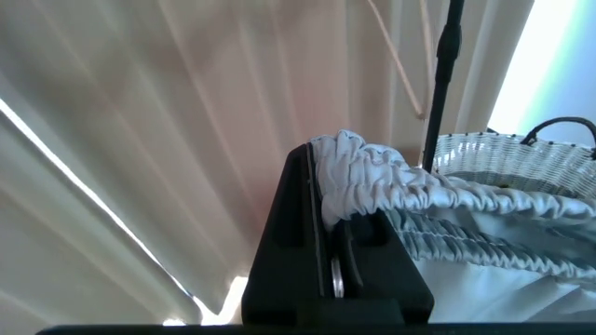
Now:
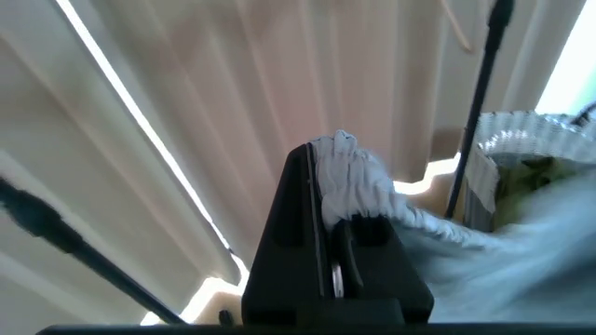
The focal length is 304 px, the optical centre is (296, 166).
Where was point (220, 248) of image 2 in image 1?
[174, 292]
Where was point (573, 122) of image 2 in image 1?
[522, 142]
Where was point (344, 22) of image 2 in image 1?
[292, 50]
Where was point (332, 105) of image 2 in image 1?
[288, 134]
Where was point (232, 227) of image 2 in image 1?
[188, 268]
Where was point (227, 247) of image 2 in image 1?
[183, 289]
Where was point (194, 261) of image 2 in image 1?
[147, 306]
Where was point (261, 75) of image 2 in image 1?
[205, 109]
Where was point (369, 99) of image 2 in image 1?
[325, 124]
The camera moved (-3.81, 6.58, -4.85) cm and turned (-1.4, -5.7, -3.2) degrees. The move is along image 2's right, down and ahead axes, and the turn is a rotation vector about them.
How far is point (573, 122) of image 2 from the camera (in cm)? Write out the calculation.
Match in image 1: (522, 142)
Lens distortion: small
With the camera's turn undone = (522, 142) rotated by (1.4, 5.7, 3.2) degrees = (575, 147)
Parallax in y = 147 - 122 = 25 px
Pixels from centre = 147 - 166 = -19 px
Depth = (focal length * move down - pixels from centre * move ahead) / parallax = (304 * 6.58 - (-19) * (-4.85)) / 25 = (2000.32 - 92.15) / 25 = 1908.17 / 25 = 76.3 cm
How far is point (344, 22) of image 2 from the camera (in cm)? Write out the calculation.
Match in image 1: (292, 50)
Lens distortion: small
With the camera's turn undone = (292, 50) rotated by (1.4, 5.7, 3.2) degrees = (329, 42)
Parallax in y = 42 - 22 = 20 px
Pixels from centre = 42 - 166 = -124 px
Depth = (focal length * move down - pixels from centre * move ahead) / parallax = (304 * 6.58 - (-124) * (-4.85)) / 20 = (2000.32 - 601.4) / 20 = 1398.92 / 20 = 69.9 cm
